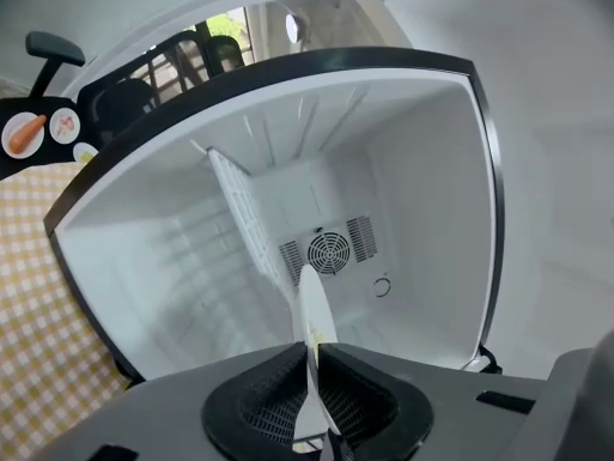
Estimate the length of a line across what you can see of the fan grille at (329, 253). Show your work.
Real size ≈ 7.7 cm
Edge pixels: (314, 238), (342, 266)
Size in pixels = √((342 − 314)² + (266 − 238)²) = 40 px
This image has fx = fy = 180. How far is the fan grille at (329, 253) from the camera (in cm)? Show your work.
Depth = focal length × real size / size in pixels = 180 × 7.7 / 40 = 34.6 cm
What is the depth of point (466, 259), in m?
0.179
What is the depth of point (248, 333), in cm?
37.0
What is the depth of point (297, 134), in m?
0.160
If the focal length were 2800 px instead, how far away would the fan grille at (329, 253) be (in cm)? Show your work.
Depth = focal length × real size / size in pixels = 2800 × 7.7 / 40 = 539.0 cm
